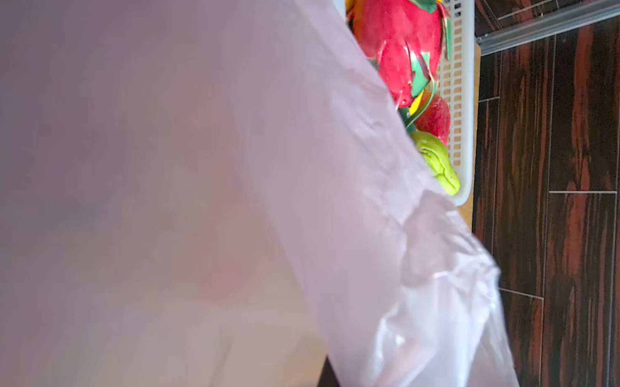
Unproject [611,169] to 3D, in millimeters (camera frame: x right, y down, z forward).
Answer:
(597, -45, 488)

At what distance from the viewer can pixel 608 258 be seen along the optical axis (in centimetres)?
47.9

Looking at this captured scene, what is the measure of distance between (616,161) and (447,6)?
0.462 meters

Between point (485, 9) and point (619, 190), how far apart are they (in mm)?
442

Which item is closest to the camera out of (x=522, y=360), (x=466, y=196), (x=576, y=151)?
(x=466, y=196)

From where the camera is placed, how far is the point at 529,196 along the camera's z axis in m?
0.593

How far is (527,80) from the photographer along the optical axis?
0.614 m

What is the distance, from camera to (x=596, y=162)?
506 millimetres

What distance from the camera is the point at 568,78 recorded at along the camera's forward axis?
0.554 meters

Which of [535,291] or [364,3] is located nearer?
[364,3]

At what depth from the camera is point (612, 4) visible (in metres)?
0.494

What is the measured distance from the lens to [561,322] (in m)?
0.530

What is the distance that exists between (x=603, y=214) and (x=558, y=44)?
36.2cm

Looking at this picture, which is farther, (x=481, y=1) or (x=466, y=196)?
(x=481, y=1)

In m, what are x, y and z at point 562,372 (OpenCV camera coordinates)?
(0.538, 0.358, 0.522)

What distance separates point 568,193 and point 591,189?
0.126ft

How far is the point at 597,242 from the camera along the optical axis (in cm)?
49.4

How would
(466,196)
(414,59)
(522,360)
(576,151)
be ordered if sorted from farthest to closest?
1. (522,360)
2. (576,151)
3. (466,196)
4. (414,59)

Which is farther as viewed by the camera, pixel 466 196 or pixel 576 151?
pixel 576 151

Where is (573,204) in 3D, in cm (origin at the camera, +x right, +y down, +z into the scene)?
(55.8, 2.1, 52.8)

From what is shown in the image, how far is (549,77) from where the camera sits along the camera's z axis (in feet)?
1.906

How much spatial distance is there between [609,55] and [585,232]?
0.338 m

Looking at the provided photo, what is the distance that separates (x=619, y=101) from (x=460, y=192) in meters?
0.456
